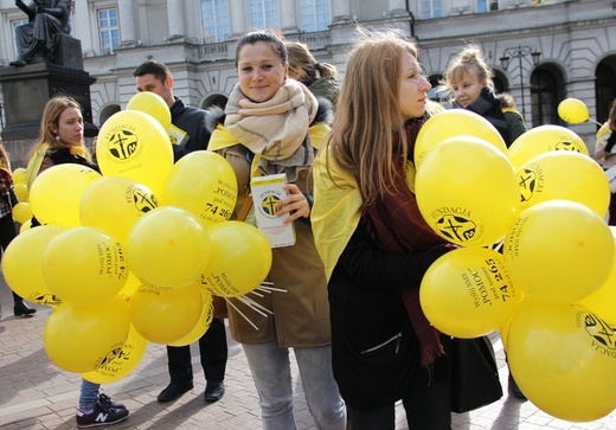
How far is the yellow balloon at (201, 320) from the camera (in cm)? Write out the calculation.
Opposite edges: (206, 288), (174, 346)
Real span ≈ 31.8 cm
Span in pixels = √((206 − 174)² + (346 − 288)²) = 66 px
Focal length ≈ 590 px
Distance from the camera = focal length × real span / span in pixels = 590 × 31.8 / 66 = 284.3 cm
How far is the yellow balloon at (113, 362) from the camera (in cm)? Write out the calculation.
Opposite edges: (93, 382), (141, 335)
Real span ≈ 31.3 cm
Span in pixels = √((141 − 93)² + (382 − 335)²) = 67 px
Distance from the camera = focal length × real span / span in pixels = 590 × 31.3 / 67 = 275.6 cm
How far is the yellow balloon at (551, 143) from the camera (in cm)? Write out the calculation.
Opposite edges: (508, 154), (584, 142)
Real span ≈ 31.1 cm
Span in pixels = √((584 − 508)² + (154 − 142)²) = 77 px
Distance from the camera = focal length × real span / span in pixels = 590 × 31.1 / 77 = 238.3 cm
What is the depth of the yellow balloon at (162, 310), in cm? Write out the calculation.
Opposite edges: (130, 311), (201, 311)
Real span ≈ 30.1 cm
Span in pixels = 201 − 130 = 71 px
Distance from the camera = focal length × real span / span in pixels = 590 × 30.1 / 71 = 250.1 cm
